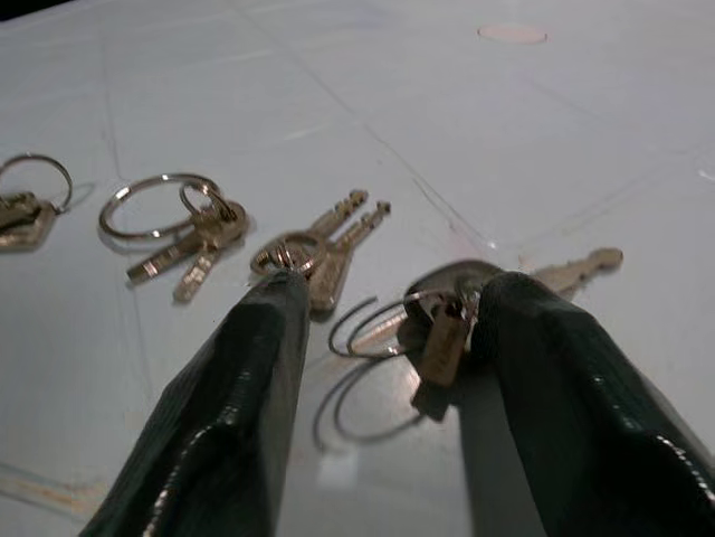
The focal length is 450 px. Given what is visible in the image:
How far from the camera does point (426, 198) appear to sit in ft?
0.532

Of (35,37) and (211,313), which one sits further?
(35,37)

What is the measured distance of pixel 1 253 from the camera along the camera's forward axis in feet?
0.462

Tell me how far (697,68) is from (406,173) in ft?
0.686

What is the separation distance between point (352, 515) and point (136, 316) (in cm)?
7.7

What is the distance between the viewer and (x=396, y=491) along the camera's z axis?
0.089 m

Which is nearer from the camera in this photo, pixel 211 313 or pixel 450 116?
pixel 211 313

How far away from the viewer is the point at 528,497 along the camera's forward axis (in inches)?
3.42

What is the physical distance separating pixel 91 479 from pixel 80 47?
301mm

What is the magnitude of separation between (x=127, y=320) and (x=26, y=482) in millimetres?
42

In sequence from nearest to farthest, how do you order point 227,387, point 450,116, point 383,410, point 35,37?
1. point 227,387
2. point 383,410
3. point 450,116
4. point 35,37

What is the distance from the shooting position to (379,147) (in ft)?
0.625

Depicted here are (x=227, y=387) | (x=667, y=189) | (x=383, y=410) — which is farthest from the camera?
(x=667, y=189)

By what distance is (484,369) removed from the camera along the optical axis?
0.111 meters

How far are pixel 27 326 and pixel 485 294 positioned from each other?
0.397 feet

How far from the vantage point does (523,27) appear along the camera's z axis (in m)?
0.319

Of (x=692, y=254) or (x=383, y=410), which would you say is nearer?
(x=383, y=410)

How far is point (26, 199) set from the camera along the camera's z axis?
0.157m

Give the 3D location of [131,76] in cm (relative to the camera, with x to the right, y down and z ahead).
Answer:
(-12.7, -10.5, 25.4)

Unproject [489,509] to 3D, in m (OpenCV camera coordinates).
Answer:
(0.026, 0.047, 0.086)

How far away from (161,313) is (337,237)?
0.187 feet

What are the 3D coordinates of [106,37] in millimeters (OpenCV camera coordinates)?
(-171, -154, 309)

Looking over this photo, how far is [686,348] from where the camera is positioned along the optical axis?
0.371 feet
